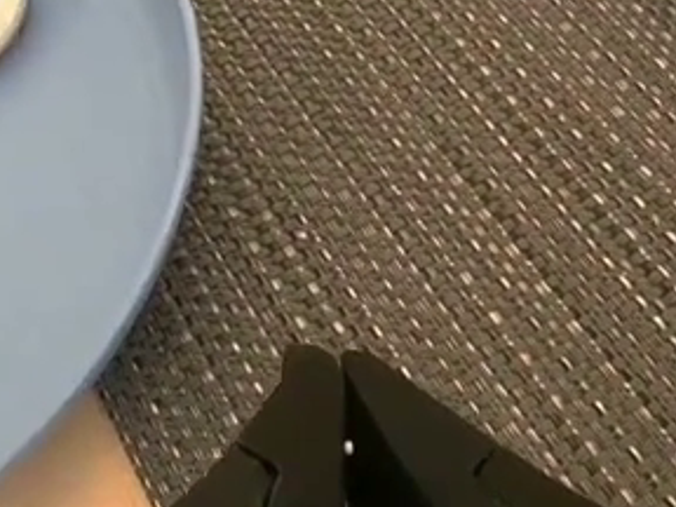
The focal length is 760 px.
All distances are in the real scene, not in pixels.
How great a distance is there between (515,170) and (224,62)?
0.076 meters

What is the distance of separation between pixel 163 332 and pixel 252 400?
0.024 meters

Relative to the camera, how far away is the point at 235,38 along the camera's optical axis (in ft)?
0.635

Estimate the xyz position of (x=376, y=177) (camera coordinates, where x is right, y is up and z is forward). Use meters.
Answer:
(0.008, 0.017, 0.175)

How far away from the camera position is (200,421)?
0.152 metres

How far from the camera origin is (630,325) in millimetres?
160

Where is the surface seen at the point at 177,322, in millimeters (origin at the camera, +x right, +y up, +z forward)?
(-35, -15, 162)

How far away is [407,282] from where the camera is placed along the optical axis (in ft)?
0.540

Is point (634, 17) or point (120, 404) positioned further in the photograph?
point (634, 17)

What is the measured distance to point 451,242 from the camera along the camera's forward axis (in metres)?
0.168

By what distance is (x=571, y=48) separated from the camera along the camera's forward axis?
0.623 ft

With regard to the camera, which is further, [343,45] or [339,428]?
[343,45]

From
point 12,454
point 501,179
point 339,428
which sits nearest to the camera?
point 339,428

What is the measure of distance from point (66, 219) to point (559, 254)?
4.21 inches

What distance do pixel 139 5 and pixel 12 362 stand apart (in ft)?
0.286

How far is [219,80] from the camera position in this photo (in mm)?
188

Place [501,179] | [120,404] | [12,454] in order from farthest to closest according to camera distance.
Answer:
[501,179], [120,404], [12,454]

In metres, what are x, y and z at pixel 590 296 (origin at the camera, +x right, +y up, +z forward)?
(0.051, -0.009, 0.163)

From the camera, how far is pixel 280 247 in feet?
0.553

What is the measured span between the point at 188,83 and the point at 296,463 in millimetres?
102

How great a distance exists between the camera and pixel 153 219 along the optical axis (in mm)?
159

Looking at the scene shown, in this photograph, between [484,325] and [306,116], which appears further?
[306,116]
